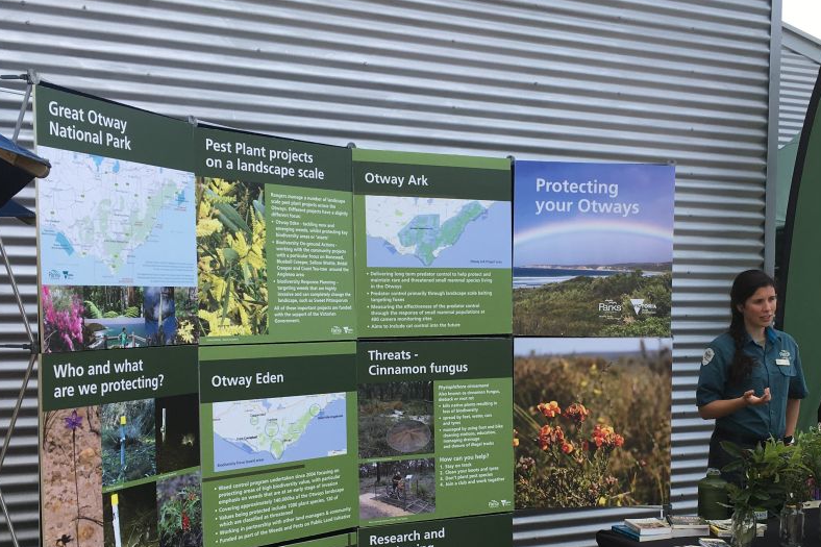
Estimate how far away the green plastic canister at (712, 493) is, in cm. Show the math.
Endpoints: (714, 468), (714, 520)
Physical size ~ 20.9 cm
Size in the image = 520 - 468 = 52 px
Focal length ~ 1030 px
Distance = focal length * physical size / size in the image = 1030 * 20.9 / 52 = 414.0 cm
